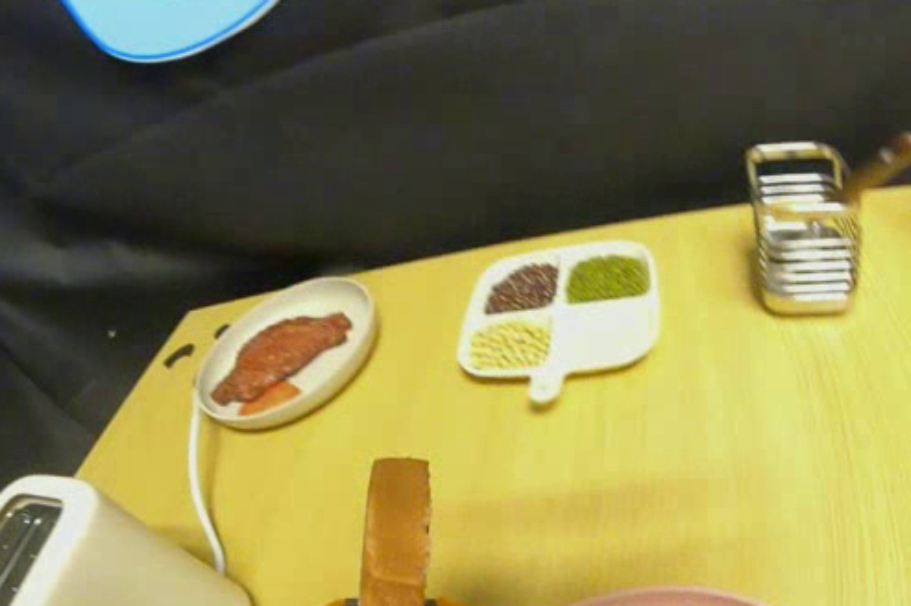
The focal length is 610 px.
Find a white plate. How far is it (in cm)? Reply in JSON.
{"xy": [608, 329], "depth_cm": 40.8}
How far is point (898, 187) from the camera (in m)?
0.405
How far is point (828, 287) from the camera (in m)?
0.332
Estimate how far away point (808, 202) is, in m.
0.302
